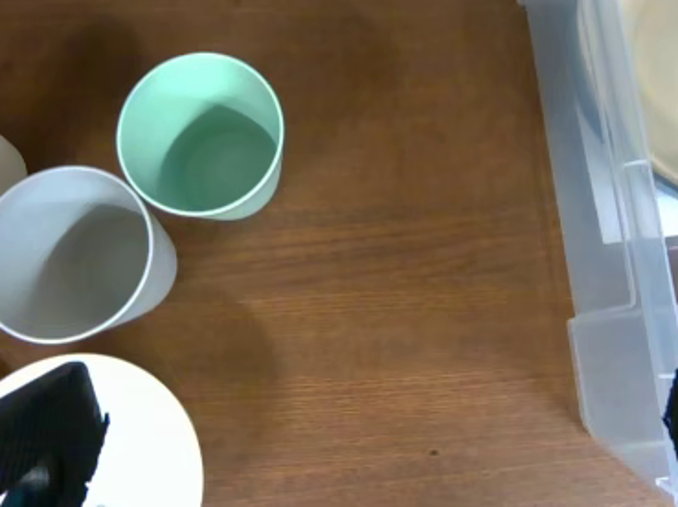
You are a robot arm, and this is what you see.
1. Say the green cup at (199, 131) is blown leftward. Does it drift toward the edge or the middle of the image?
the edge
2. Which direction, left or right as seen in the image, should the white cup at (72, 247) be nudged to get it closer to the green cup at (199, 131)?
right
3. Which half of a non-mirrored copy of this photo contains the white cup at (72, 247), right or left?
left
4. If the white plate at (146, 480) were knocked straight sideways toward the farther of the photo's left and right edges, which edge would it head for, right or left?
right
